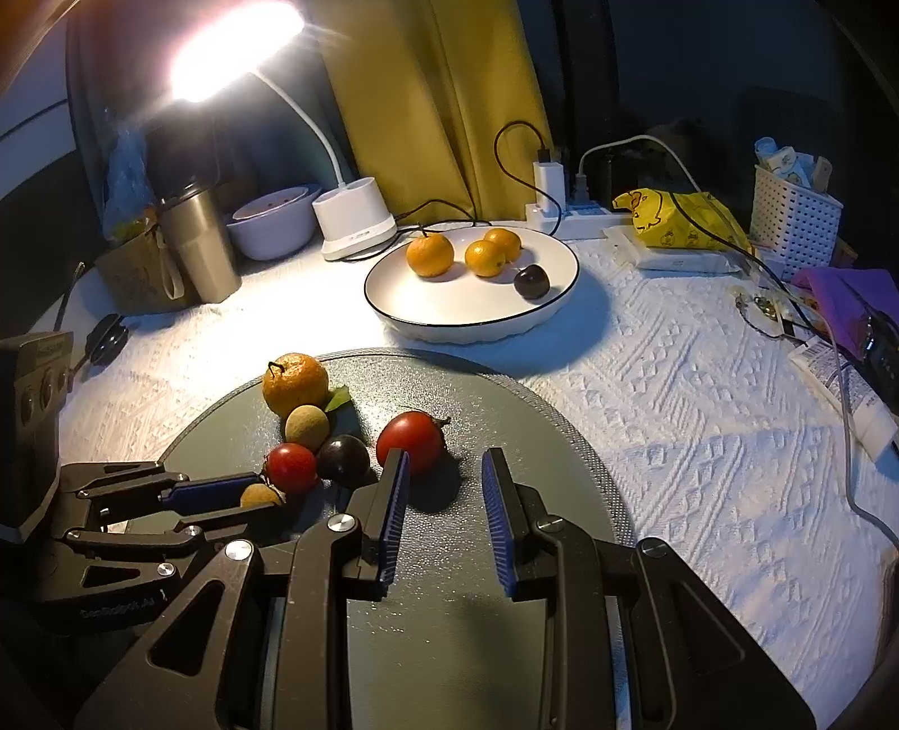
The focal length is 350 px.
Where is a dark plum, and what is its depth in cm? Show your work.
Position in the image: (531, 282)
Opposite edges: (516, 291), (548, 276)
Size in the image = sqrt((548 - 516)^2 + (291 - 276)^2) = 35 px
Physical size ≈ 2.7 cm
Depth = focal length * physical size / size in the image = 350 * 2.7 / 35 = 27.0 cm
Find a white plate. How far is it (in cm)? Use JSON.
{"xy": [450, 315], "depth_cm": 26.7}
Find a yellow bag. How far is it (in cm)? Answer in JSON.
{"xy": [680, 222], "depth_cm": 24.6}
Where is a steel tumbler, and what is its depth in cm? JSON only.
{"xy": [199, 245], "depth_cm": 32.2}
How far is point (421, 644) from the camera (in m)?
0.11
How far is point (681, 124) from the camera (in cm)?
34.1
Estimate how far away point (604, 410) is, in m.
0.18
